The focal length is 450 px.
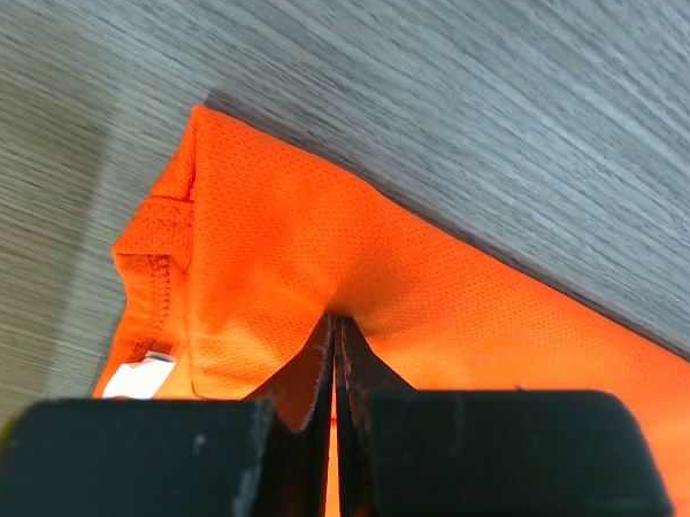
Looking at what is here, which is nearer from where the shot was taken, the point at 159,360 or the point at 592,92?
the point at 592,92

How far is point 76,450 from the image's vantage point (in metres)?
0.031

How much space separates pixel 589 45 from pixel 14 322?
0.599 ft

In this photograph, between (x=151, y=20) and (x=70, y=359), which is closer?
(x=151, y=20)

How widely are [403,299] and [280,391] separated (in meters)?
0.066

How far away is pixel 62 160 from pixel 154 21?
44 mm

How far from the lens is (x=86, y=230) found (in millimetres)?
125

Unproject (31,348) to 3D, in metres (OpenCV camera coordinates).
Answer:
(-0.109, 0.031, 0.155)

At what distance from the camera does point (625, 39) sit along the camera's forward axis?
9.8 cm

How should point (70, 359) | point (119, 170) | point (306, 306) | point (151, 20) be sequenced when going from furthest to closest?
point (70, 359)
point (306, 306)
point (119, 170)
point (151, 20)

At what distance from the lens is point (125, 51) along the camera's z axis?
9.7 centimetres

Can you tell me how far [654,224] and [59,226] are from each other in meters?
0.170

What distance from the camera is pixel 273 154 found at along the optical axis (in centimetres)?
10.9

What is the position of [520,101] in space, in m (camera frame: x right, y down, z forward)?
(0.041, -0.037, 0.106)

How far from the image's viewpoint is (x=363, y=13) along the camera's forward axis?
9.3cm

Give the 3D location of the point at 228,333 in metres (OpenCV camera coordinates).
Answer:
(-0.037, 0.024, 0.142)

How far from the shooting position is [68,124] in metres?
0.106

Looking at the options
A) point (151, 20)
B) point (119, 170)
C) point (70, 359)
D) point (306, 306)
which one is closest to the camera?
point (151, 20)

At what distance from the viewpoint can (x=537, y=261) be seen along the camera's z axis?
13.8 centimetres

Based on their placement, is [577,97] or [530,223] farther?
[530,223]

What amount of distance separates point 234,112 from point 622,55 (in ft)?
0.292

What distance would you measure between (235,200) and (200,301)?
0.116 ft

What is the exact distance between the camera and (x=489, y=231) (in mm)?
130
